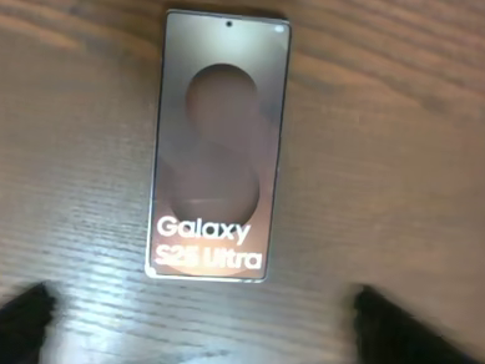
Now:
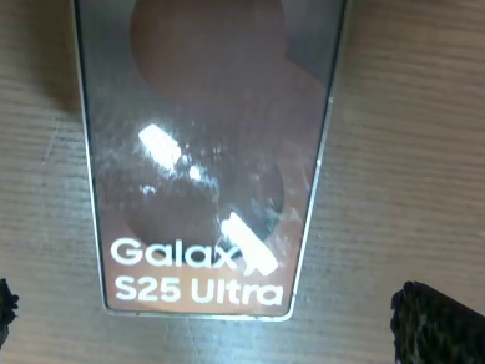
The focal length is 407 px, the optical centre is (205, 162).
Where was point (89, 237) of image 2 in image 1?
[140, 222]
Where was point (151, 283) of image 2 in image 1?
[179, 250]
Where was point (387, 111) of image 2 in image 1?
[310, 147]
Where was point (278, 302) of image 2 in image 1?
[258, 266]
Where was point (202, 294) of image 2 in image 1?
[211, 260]
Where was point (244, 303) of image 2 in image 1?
[237, 267]
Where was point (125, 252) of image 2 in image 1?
[166, 226]
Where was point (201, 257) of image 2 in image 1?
[212, 231]
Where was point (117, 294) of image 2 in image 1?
[156, 259]
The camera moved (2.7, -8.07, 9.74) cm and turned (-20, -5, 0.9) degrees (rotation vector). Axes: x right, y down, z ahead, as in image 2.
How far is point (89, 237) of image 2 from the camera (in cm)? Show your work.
Match in image 1: (140, 222)
Lens distortion: small
Without the rotation = (140, 222) rotated by (20, 5, -0.9) degrees = (176, 79)
Shift in y = 79 - 237 = -158 px
Pixels from centre = 79 - 162 = -83 px
Depth = (focal length × move down - pixels from centre × move ahead) / shift = (407 × (-8.07) - (-83) × 9.74) / (-158) = (-3284.49 - (-808.42)) / (-158) = -2476.07 / (-158) = 15.7 cm
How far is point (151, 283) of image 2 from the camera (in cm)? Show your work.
Match in image 1: (179, 250)
Lens distortion: small
Without the rotation = (179, 250) rotated by (20, 5, -0.9) degrees = (215, 106)
Shift in y = 106 - 283 = -177 px
Pixels from centre = 106 - 162 = -56 px
Depth = (focal length × move down - pixels from centre × move ahead) / shift = (407 × (-8.07) - (-56) × 9.74) / (-177) = (-3284.49 - (-545.44)) / (-177) = -2739.05 / (-177) = 15.5 cm
